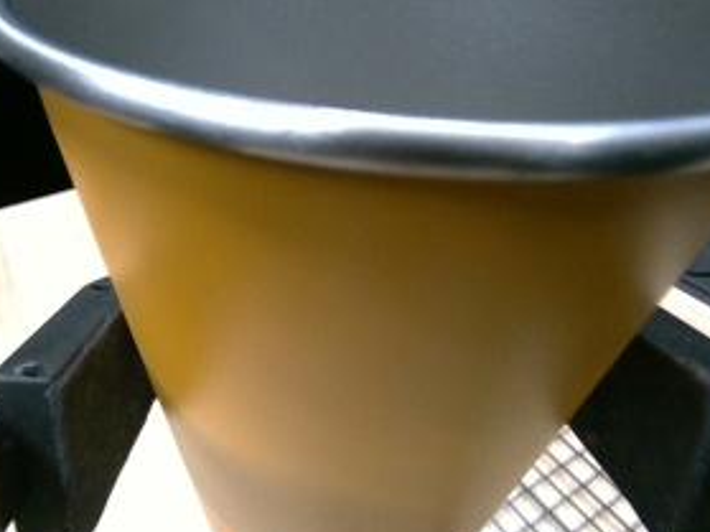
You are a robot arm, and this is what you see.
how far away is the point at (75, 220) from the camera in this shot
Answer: about 452 millimeters
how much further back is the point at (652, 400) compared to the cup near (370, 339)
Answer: about 32 millimeters
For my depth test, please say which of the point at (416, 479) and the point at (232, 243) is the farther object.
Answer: the point at (416, 479)
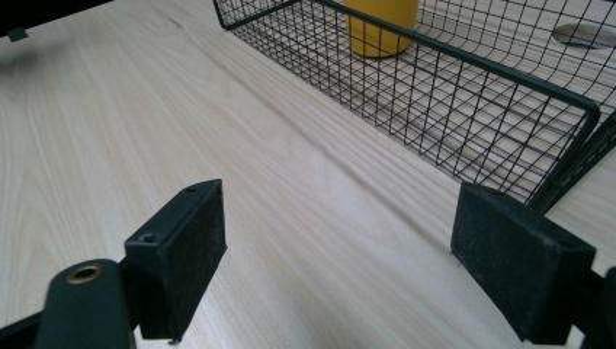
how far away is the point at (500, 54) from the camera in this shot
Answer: about 274 millimeters
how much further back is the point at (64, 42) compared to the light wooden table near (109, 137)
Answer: about 147 millimeters
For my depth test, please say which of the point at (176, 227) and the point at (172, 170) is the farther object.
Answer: the point at (172, 170)
